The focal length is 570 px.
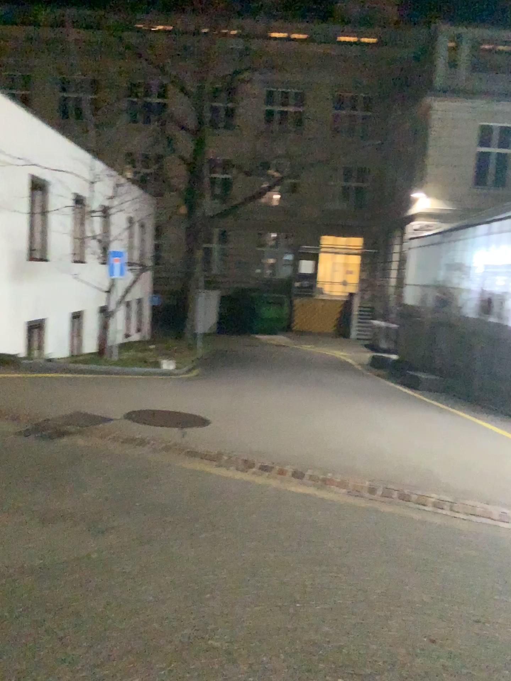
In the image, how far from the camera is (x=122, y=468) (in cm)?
465

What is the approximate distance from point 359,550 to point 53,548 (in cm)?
187

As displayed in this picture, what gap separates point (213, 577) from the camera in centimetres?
312

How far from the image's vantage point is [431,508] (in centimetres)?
447

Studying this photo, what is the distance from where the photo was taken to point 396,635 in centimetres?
277

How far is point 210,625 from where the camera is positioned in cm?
270

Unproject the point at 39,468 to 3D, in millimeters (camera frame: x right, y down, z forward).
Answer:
(-1675, 1055, 4418)

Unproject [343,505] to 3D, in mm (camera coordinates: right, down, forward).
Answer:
(686, 1332, 4371)

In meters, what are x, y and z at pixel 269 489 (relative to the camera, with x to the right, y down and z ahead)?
(0.12, 1.26, 4.56)

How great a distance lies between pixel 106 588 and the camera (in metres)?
2.91

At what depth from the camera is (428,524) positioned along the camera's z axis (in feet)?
13.6

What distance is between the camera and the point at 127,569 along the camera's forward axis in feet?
10.2

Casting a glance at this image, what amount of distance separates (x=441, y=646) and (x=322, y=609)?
59 cm

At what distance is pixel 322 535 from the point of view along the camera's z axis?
3.81 m
